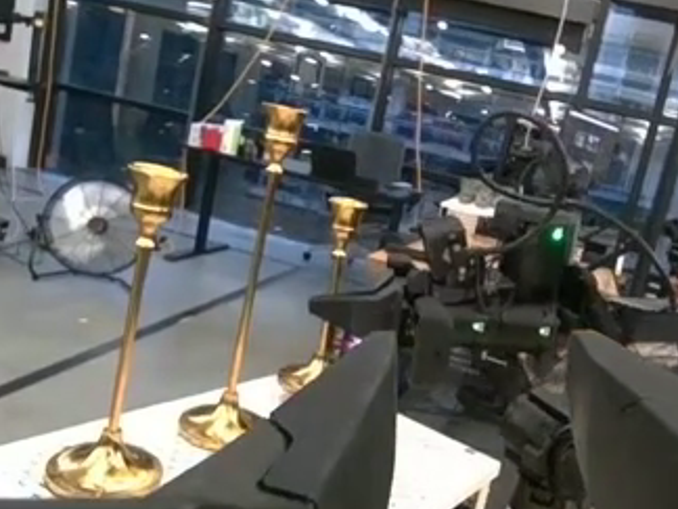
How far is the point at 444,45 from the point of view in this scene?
4.425 meters

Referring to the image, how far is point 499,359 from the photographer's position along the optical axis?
588 mm

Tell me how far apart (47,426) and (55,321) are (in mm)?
985

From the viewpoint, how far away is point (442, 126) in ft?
14.807

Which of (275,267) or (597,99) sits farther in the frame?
(275,267)

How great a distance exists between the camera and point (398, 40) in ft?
14.776

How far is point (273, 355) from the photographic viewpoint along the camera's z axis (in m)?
3.418

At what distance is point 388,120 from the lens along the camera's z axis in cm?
460.6

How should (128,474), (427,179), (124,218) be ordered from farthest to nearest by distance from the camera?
(427,179)
(124,218)
(128,474)

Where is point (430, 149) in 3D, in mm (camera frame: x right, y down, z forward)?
(629, -713, 4566)

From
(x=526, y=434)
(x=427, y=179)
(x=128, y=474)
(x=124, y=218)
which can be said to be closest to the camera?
(x=128, y=474)

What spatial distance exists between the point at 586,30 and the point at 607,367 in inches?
179.67

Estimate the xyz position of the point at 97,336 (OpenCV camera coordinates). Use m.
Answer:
(-1.091, 0.373, 3.256)

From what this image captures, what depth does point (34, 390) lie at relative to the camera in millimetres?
2671

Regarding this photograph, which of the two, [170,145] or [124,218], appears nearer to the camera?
[124,218]

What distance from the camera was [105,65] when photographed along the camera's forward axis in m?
5.068

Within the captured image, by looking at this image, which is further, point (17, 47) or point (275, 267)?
point (275, 267)

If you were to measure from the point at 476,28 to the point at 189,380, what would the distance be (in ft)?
9.439

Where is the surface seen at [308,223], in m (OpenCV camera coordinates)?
(-0.207, -0.234, 5.087)

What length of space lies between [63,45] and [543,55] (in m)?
3.414

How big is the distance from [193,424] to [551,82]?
165.10 inches

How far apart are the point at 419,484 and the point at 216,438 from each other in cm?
15.5

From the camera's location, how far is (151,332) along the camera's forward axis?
11.312 ft
